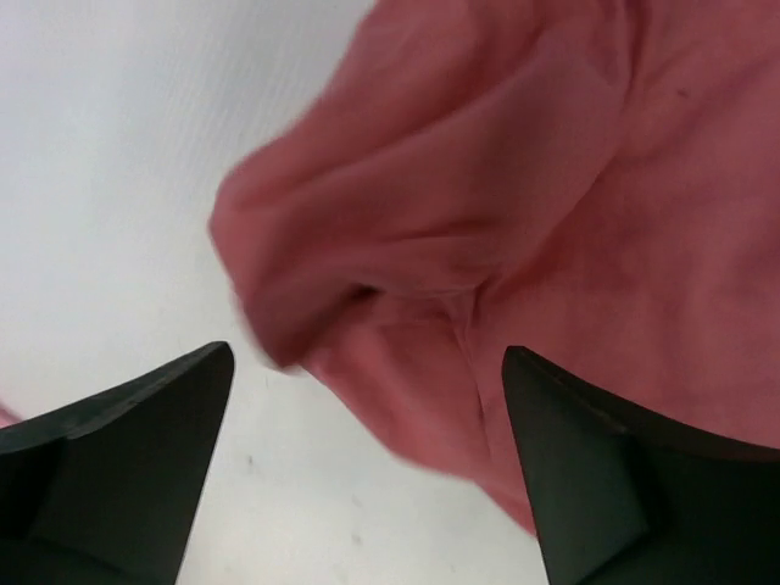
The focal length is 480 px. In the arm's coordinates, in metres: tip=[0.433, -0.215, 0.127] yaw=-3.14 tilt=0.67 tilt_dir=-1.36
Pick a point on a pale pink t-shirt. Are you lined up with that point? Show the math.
Pale pink t-shirt: pixel (545, 176)
Spot straight below the gripper: (399, 302)
Offset right in the image ≈ 0.059 m
Offset up in the image ≈ 0.057 m
Image right, in the arm's axes = (cos(yaw), sin(yaw)) = (cos(-3.14), sin(-3.14)) = (-1.000, -0.002)
Image up, in the arm's axes = (-sin(yaw), cos(yaw)) = (0.002, -1.000)
Move = offset right × image right + offset up × image up = 0.059 × (-1.000, -0.002) + 0.057 × (0.002, -1.000) = (-0.059, -0.057) m
Goal = tip + move = (0.433, -0.215) + (-0.059, -0.057) = (0.374, -0.272) m
Distance to move = √((-0.059)² + (-0.057)²) = 0.082 m
Lined up (within 0.02 m)? 0.082 ≥ 0.02, so no
